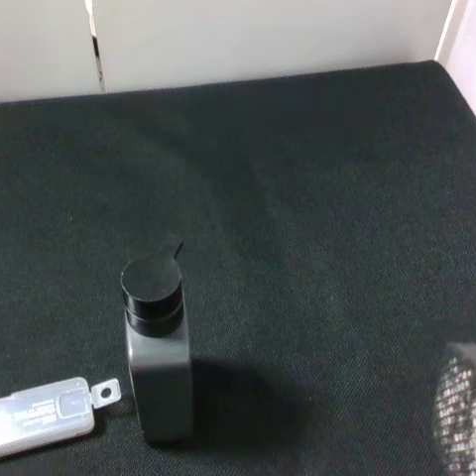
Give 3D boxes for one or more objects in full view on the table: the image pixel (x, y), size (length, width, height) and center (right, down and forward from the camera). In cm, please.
1. gray bottle: [156, 318], [4.8, 3.2, 13.4], [-4.5, 6.9, 34.4] cm

